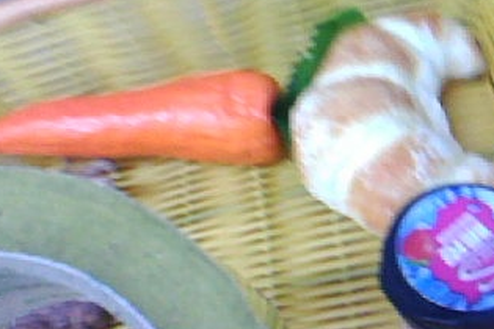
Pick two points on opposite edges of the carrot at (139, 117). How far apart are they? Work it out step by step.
Actual size ~ 12.2 cm
Endpoints: (2, 117), (275, 117)
Size in the image = 275 - 2 = 273 px
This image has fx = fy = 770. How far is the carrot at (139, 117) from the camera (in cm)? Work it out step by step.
Distance = focal length * actual size / size in the image = 770 * 12.2 / 273 = 34.4 cm
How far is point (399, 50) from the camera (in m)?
0.291
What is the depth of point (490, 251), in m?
0.219
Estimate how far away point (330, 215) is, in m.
0.328
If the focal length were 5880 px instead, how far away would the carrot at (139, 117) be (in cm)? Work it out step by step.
Distance = focal length * actual size / size in the image = 5880 * 12.2 / 273 = 262.8 cm
